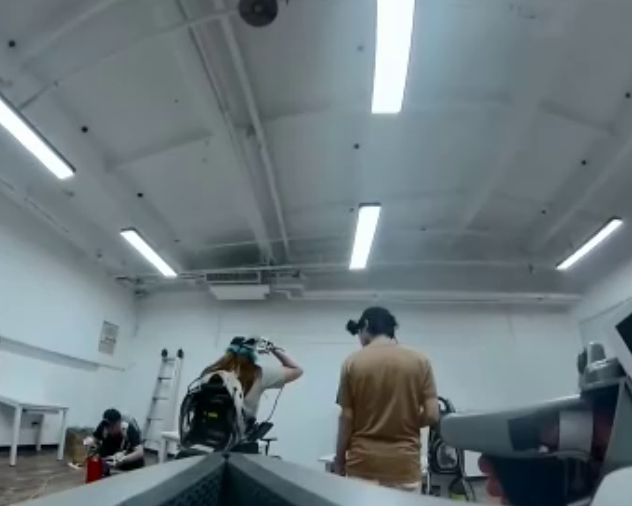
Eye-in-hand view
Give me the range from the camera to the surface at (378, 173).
349.4 in

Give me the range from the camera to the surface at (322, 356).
440.0 in

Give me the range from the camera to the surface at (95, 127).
220.7 in

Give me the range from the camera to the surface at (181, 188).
316.1 in

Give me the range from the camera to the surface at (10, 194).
221.9 in

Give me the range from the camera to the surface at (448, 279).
492.8 in

